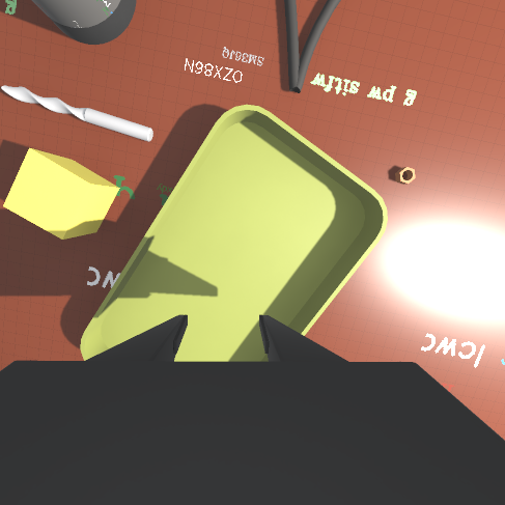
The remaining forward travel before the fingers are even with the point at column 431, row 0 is 32 mm.
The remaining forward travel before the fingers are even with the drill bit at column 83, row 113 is 24 mm.
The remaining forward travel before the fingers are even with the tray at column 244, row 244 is 29 mm.
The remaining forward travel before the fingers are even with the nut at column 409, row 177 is 30 mm.
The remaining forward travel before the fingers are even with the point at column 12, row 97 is 30 mm.
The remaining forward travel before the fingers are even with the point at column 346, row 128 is 32 mm.
